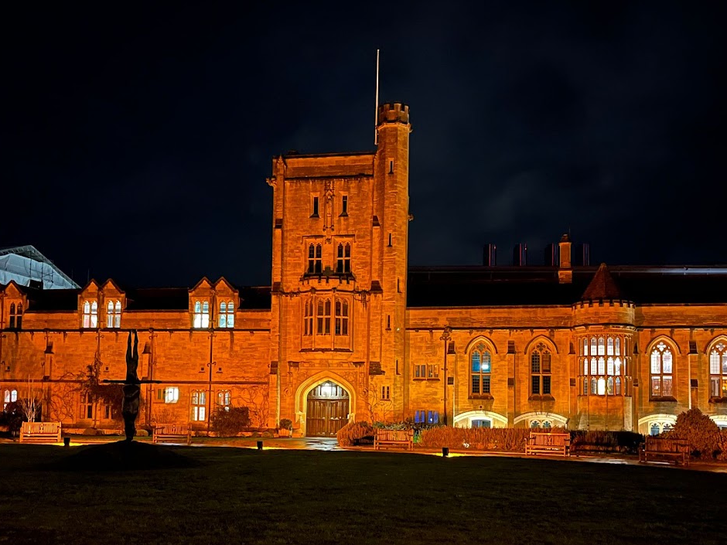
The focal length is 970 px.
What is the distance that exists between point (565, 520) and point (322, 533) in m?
5.44

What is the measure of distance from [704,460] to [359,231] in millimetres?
25893

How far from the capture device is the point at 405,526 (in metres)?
18.9

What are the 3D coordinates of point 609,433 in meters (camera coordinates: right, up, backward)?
(10.93, -7.14, -43.24)

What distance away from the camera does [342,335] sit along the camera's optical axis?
56.7 m

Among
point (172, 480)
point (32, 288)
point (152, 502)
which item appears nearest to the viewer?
point (152, 502)

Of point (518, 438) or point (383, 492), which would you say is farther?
point (518, 438)

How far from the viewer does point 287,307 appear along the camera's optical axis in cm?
5767

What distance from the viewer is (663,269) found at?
68.8 meters

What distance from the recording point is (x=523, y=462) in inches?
1362

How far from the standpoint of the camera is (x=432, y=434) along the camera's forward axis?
43357 millimetres

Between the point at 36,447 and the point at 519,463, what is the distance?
19235mm

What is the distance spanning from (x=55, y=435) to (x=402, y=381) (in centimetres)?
2145

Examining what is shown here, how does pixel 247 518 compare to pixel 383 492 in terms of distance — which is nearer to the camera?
pixel 247 518

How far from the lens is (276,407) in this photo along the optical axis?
56.4 metres

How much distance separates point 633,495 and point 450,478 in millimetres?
5284

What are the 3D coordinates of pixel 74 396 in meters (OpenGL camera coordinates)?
(-17.94, -7.73, -59.51)

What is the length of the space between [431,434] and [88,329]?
87.2 feet

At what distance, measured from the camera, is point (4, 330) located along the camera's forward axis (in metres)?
61.3

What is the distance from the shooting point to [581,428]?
53.8 meters

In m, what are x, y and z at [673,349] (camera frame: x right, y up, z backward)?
(17.33, -4.29, -54.62)

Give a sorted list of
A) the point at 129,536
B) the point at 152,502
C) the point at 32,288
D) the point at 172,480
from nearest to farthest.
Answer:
1. the point at 129,536
2. the point at 152,502
3. the point at 172,480
4. the point at 32,288

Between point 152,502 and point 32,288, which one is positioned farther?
point 32,288
